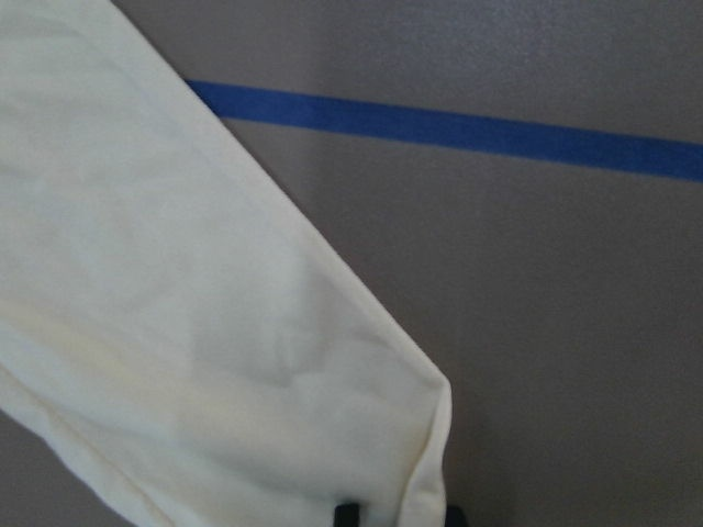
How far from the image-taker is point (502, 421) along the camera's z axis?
5.76 inches

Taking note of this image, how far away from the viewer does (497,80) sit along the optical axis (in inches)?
5.66

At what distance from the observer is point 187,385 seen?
6.16 inches

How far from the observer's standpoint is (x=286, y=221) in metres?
0.152

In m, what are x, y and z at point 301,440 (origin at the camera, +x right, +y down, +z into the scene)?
(-0.015, 0.053, 0.151)

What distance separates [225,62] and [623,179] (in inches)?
4.73

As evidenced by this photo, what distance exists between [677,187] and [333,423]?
117mm

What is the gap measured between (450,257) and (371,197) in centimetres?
2.9

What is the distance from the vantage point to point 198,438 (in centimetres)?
15.4

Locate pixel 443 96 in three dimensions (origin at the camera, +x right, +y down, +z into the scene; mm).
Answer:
(26, -48, 146)

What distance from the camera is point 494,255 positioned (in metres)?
0.145

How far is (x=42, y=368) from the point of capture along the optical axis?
0.532 feet

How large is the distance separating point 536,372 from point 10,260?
0.168m

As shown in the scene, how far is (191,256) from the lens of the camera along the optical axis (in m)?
0.156

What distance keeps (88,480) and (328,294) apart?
98 mm

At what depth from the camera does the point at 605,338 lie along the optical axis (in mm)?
142

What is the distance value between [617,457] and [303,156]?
0.125 m

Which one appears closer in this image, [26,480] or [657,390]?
[657,390]

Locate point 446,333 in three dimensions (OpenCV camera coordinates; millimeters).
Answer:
(27, 21, 148)

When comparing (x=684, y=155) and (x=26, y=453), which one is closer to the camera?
(x=684, y=155)
